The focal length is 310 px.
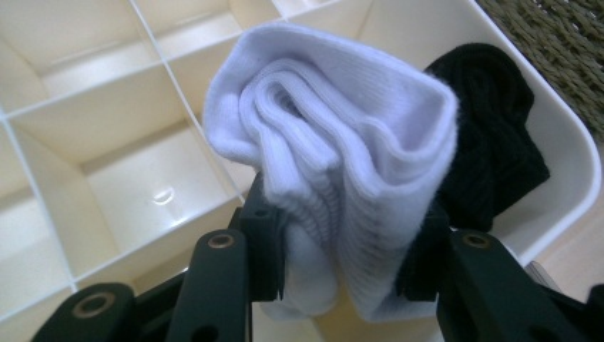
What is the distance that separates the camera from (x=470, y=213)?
0.11 meters

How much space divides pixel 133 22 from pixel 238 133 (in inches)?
5.21

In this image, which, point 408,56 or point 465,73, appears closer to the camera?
point 465,73

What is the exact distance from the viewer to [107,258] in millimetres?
125

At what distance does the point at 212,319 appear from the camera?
48mm

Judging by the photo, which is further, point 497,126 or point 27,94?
point 27,94

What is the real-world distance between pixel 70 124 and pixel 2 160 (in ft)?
0.09

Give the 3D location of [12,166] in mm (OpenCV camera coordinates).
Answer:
(-120, -2, 126)

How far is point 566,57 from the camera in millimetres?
177

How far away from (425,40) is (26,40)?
0.19 metres

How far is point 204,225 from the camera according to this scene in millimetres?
121

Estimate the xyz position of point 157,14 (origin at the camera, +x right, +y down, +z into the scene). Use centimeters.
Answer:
(-8.2, -8.8, 17.3)

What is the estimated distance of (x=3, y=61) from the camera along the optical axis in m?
0.13

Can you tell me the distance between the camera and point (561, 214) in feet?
0.33

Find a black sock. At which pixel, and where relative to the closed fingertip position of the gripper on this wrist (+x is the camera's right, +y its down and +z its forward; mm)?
[492, 143], offset (58, -17, -5)

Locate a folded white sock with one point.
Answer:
(342,156)

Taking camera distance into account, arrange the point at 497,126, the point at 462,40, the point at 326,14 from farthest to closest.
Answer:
the point at 326,14
the point at 462,40
the point at 497,126

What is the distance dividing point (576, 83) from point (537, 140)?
9.3 cm

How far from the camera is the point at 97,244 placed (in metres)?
0.12
